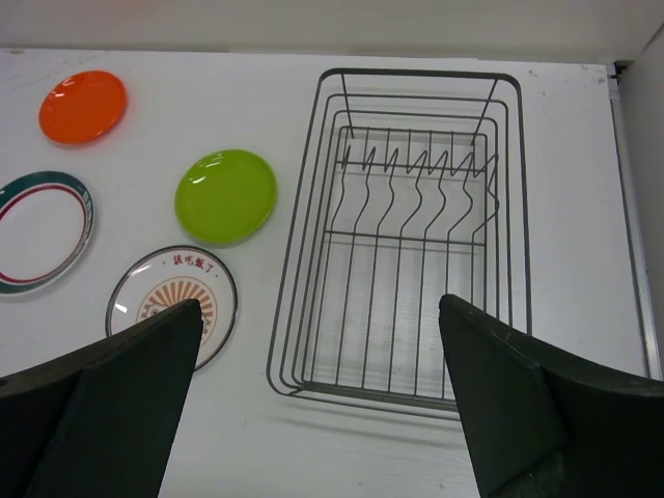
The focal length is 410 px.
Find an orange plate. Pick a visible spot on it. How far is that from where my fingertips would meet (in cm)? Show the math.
Where the fingertips would meet: pixel (319, 305), depth ≈ 14.9 cm
Orange plate: pixel (79, 111), depth ≈ 68.9 cm
Ahead = object depth - fingertip depth = 68.9 - 14.9 = 54.0 cm
Right of the fingertips ≈ -42.8 cm
Down from the fingertips ≈ -25.8 cm
Total distance = √(ahead² + right² + down²) = √(54.0² + (-42.8)² + (-25.8)²) = 73.6 cm
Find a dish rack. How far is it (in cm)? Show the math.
Position in the image: (411, 213)
Edge pixels: (291, 220), (528, 254)
Size in pixels = √((528 - 291)² + (254 - 220)²) = 239 px
Real size ≈ 31.8 cm
Distance = focal length × real size / size in pixels = 410 × 31.8 / 239 = 54.6 cm
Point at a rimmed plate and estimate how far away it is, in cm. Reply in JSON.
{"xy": [47, 212], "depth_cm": 61.8}
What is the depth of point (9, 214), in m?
0.622
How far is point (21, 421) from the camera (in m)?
0.064
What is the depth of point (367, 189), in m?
0.583
